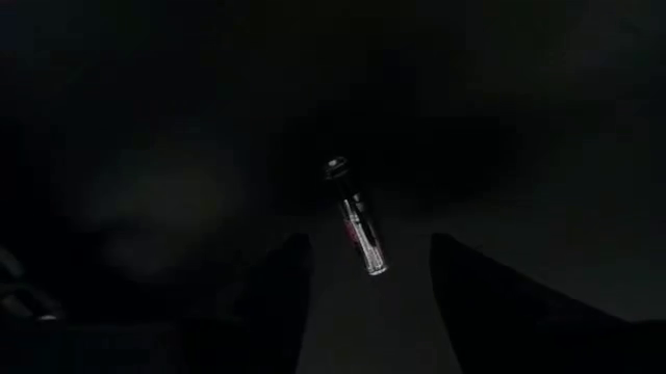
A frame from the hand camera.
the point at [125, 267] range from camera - 0.138m
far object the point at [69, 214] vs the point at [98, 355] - The point at [69, 214]
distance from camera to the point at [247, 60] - 0.105m
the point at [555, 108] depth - 0.104m
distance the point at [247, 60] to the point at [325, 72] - 0.025m
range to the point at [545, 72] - 0.101m
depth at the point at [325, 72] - 0.105m
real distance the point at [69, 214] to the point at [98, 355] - 0.123m
